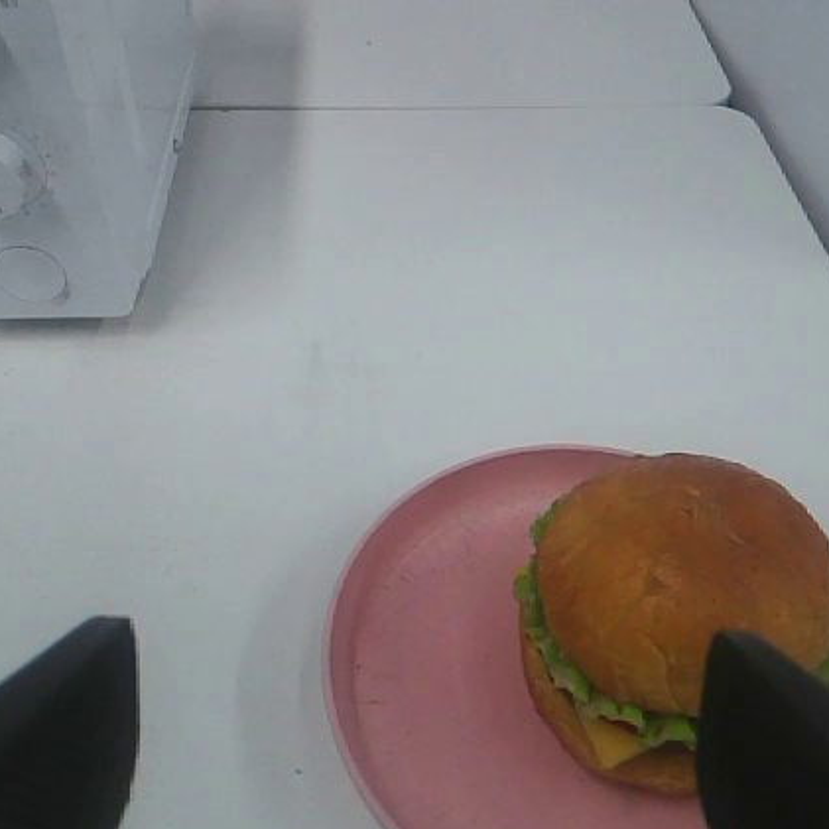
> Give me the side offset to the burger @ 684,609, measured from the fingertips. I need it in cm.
8.3 cm to the right
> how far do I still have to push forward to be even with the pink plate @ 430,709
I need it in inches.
About 8.5 in
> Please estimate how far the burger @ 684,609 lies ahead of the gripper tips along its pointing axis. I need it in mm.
About 167 mm
